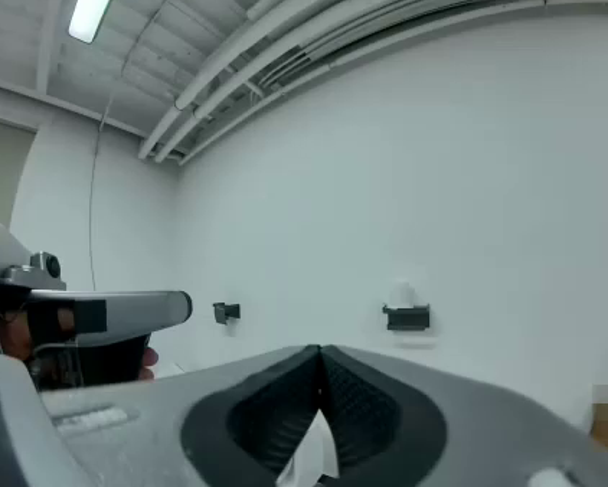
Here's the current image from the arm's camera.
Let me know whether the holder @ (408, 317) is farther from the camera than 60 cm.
Yes.
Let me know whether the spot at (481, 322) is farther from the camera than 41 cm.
Yes.
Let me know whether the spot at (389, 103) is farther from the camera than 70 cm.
Yes.
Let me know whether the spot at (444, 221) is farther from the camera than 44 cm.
Yes.
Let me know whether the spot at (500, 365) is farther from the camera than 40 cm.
Yes.
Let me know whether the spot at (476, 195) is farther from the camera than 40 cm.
Yes.
